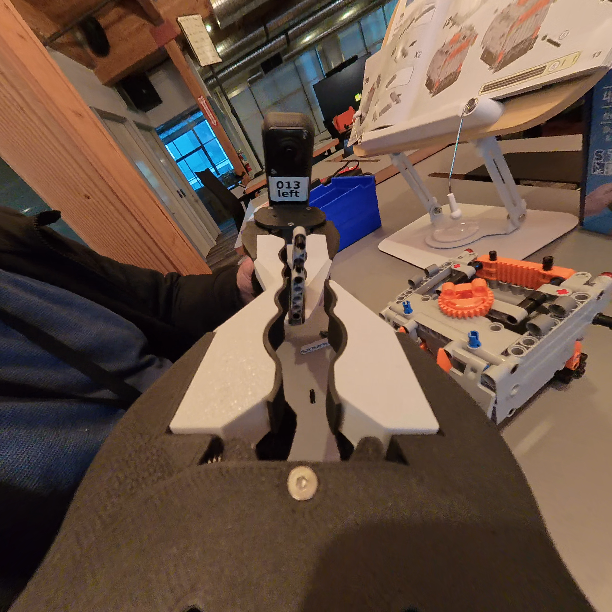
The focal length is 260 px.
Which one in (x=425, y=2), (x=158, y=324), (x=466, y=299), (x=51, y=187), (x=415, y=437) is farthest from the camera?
(x=51, y=187)

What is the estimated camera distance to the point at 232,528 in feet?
0.143

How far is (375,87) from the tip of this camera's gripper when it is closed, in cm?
40.8

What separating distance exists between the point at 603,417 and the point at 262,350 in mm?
230

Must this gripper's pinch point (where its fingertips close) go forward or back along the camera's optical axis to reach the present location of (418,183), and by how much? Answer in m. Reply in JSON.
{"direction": "forward", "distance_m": 0.266}

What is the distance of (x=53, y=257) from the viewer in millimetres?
322

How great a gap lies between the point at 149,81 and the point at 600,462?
22.318ft

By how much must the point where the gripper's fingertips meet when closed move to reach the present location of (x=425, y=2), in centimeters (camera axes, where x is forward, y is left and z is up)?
(13.9, -13.5, 33.0)

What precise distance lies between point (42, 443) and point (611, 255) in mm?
552

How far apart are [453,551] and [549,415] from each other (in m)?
0.204

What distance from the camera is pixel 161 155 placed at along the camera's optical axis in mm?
4978

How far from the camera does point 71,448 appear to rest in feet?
0.762

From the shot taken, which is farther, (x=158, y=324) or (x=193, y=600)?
(x=158, y=324)

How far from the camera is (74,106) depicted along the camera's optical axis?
611 millimetres

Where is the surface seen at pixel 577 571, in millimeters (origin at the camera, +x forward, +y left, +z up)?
(127, -134, -132)

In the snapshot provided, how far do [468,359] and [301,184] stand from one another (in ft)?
0.705

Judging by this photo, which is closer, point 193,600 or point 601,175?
point 193,600

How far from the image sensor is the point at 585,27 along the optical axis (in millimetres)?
168

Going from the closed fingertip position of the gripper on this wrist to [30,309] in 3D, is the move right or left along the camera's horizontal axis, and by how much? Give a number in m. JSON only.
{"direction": "left", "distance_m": 0.288}

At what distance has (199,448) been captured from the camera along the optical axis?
5.8cm

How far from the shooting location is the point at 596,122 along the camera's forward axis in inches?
9.25

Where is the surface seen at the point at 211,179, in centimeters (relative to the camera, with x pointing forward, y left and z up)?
(221.6, 81.8, 109.1)

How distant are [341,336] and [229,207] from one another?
2379 millimetres

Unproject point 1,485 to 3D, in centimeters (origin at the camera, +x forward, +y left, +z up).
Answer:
(18.8, 22.3, -13.1)

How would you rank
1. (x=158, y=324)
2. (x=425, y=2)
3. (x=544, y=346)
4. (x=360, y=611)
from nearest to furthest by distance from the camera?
(x=360, y=611) → (x=544, y=346) → (x=425, y=2) → (x=158, y=324)

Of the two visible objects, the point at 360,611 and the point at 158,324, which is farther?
the point at 158,324

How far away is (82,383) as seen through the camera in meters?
0.271
